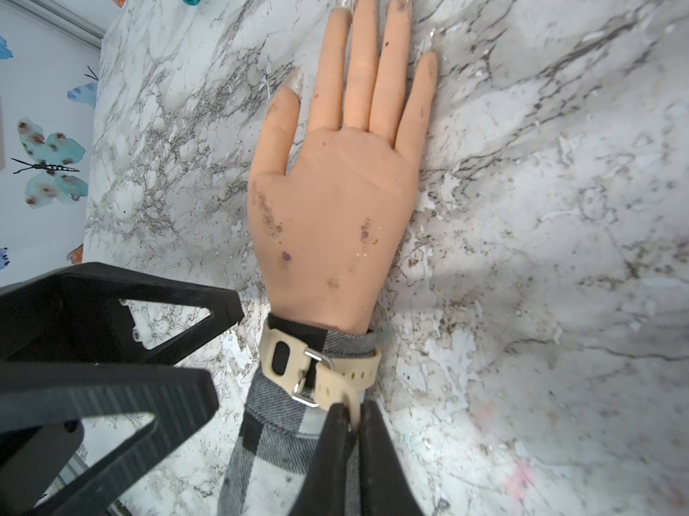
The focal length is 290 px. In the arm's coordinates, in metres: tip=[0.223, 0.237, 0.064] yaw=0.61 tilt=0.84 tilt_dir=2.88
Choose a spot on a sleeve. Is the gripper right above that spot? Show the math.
Sleeve: at (273, 452)
Spot straight below the gripper: (417, 382)
Error right in the picture ≈ -0.041 m
Error up in the picture ≈ -0.022 m
Picture right, in the arm's axes = (cos(yaw), sin(yaw)) = (cos(0.61), sin(0.61)) = (0.820, 0.573)
Picture up, in the arm's axes = (-sin(yaw), cos(yaw)) = (-0.573, 0.820)
Move = error right × picture right + error up × picture up = -0.041 × (0.820, 0.573) + (-0.022) × (-0.573, 0.820) = (-0.021, -0.042) m
Goal = tip + move = (0.223, 0.237) + (-0.021, -0.042) = (0.202, 0.195) m
Distance to move = √((-0.021)² + (-0.042)²) = 0.047 m
Lined up (within 0.02 m)? 0.047 ≥ 0.02, so no
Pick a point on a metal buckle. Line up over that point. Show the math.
Metal buckle: at (310, 351)
Spot straight below the gripper: (417, 382)
Error right in the picture ≈ -0.024 m
Error up in the picture ≈ 0.017 m
Picture right, in the arm's axes = (cos(yaw), sin(yaw)) = (cos(0.61), sin(0.61)) = (0.820, 0.573)
Picture up, in the arm's axes = (-sin(yaw), cos(yaw)) = (-0.573, 0.820)
Move = error right × picture right + error up × picture up = -0.024 × (0.820, 0.573) + 0.017 × (-0.573, 0.820) = (-0.029, 0.000) m
Goal = tip + move = (0.223, 0.237) + (-0.029, 0.000) = (0.194, 0.237) m
Distance to move = √((-0.029)² + 0.000²) = 0.029 m
Lined up before the move (within 0.02 m)? 0.029 ≥ 0.02, so no
